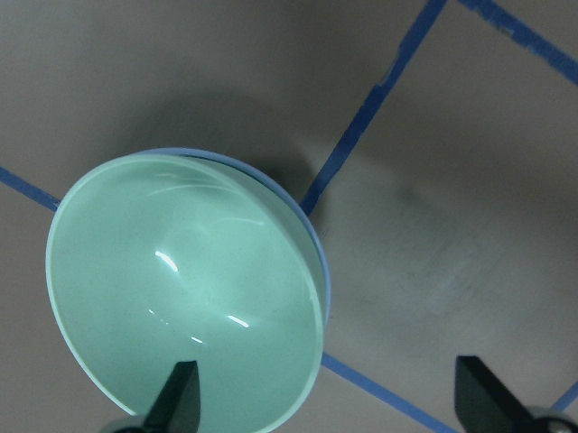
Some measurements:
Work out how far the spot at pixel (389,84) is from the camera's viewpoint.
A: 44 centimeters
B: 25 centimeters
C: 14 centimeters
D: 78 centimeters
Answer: B
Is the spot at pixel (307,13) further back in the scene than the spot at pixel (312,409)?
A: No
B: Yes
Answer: A
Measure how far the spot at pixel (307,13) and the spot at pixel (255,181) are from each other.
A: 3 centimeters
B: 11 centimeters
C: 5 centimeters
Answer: B
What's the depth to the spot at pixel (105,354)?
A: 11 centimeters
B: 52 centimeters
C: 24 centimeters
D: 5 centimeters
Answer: C
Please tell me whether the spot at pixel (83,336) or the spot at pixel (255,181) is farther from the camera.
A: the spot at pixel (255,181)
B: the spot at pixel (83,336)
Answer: B
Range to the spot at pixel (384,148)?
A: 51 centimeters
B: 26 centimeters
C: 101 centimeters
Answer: B
